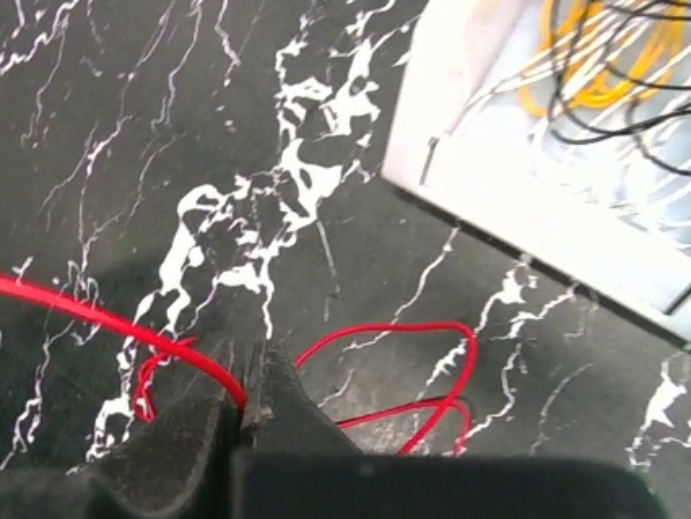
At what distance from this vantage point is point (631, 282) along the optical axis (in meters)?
0.232

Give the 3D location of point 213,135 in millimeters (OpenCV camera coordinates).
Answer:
(-58, -54, 305)

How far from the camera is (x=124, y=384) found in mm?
312

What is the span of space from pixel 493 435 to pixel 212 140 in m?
0.168

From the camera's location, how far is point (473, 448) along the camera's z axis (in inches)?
10.85

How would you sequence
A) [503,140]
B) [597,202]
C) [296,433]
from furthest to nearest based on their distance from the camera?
[503,140] > [597,202] > [296,433]

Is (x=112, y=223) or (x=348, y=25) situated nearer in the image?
(x=348, y=25)

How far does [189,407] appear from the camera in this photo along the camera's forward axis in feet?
0.329

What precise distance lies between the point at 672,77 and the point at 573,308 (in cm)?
8.7

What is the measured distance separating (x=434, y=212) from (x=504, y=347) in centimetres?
5.8

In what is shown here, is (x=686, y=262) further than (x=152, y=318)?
No

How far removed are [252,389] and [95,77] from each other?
256 millimetres

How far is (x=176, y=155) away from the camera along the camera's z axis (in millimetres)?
308

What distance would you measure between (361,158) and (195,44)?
92 millimetres

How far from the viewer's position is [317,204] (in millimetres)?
293

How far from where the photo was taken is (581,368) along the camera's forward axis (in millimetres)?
267

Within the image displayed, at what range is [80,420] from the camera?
317 millimetres

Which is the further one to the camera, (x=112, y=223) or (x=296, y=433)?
(x=112, y=223)

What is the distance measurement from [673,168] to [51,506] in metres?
0.245

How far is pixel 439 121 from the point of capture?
0.783 ft

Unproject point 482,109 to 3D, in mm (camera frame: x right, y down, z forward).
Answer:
(51, -57, 273)

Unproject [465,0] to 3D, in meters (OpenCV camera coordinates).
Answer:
(0.034, -0.074, 0.205)

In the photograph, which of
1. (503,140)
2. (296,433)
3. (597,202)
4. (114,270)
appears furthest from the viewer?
(114,270)
